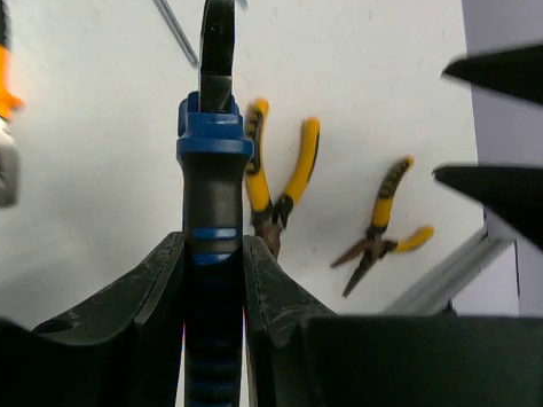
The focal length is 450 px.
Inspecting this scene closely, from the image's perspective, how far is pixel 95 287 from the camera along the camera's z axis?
253 mm

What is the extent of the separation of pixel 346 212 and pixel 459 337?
1.342ft

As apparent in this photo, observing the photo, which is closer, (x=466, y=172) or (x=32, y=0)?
(x=466, y=172)

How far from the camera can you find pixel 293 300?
0.09 metres

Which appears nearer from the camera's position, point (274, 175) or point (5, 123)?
point (5, 123)

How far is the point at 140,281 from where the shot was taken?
0.325 ft

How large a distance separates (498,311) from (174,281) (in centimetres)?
69.3

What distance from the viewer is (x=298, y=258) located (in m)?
0.39

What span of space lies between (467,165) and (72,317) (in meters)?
0.14

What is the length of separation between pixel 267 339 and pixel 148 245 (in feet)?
0.74

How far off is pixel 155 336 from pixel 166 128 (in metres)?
0.21

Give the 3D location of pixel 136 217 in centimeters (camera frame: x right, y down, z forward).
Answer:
(-8.2, 0.8, 26.9)

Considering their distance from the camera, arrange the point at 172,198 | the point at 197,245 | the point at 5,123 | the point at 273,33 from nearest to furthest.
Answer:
the point at 197,245, the point at 5,123, the point at 172,198, the point at 273,33

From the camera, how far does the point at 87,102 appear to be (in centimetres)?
24.0

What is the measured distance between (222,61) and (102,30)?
15.4 cm

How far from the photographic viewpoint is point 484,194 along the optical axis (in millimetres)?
170

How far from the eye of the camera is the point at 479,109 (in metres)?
0.61

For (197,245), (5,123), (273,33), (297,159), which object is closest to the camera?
(197,245)

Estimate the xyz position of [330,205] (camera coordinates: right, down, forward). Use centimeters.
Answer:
(5.3, 0.2, 41.9)

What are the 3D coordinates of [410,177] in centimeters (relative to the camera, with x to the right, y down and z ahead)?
(15.9, -3.1, 53.2)

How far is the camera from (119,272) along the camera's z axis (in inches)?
10.40

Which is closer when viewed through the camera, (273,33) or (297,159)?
(273,33)

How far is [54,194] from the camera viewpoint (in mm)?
231
